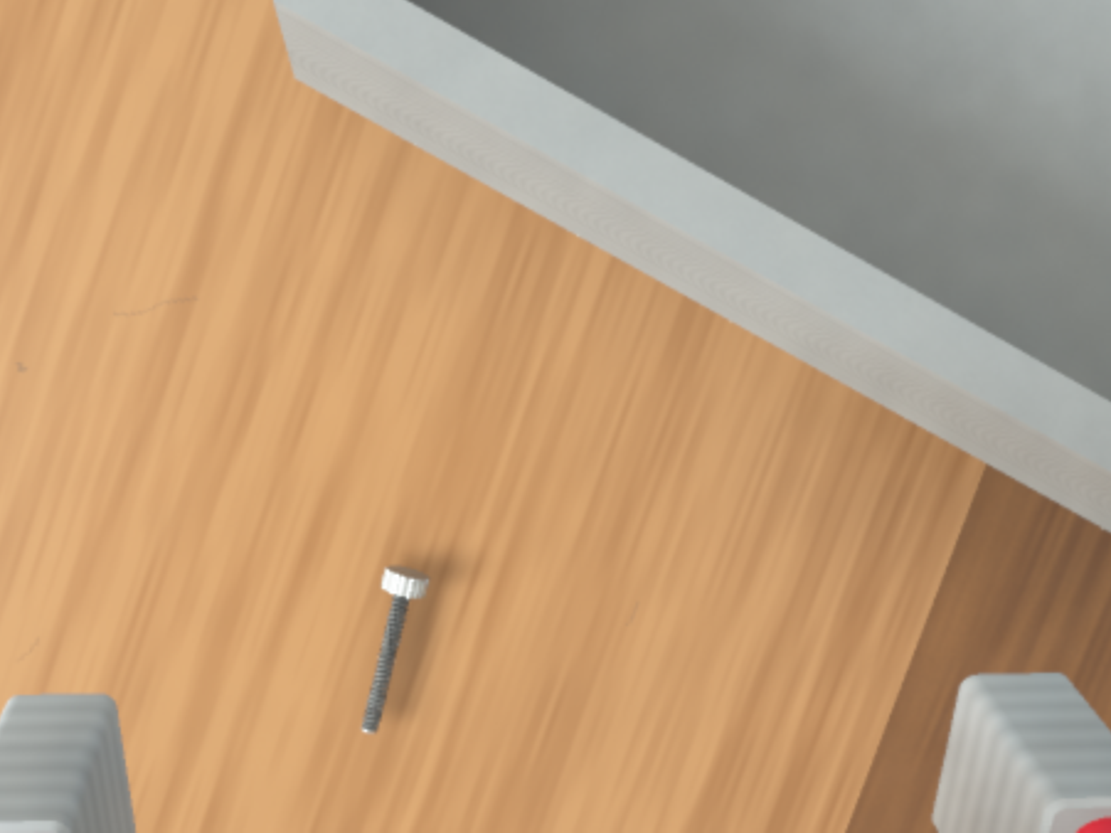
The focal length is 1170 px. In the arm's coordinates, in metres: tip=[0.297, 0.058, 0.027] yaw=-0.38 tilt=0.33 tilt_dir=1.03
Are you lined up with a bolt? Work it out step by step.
Bolt: pixel (402, 592)
Where the gripper would land: (455, 549)
Error right in the picture ≈ -0.009 m
Error up in the picture ≈ -0.005 m
Picture right, in the arm's axes = (cos(yaw), sin(yaw)) = (cos(-0.38), sin(-0.38)) = (0.929, -0.371)
Picture up, in the arm's axes = (-sin(yaw), cos(yaw)) = (0.371, 0.929)
Move = error right * picture right + error up * picture up = -0.009 * (0.929, -0.371) + (-0.005) * (0.371, 0.929) = (-0.010, -0.001) m
Goal = tip + move = (0.297, 0.058) + (-0.010, -0.001) = (0.287, 0.057) m
Distance to move = sqrt((-0.010)^2 + (-0.001)^2) = 0.010 m
Lined up (within 0.02 m)? 0.010 < 0.02, so yes
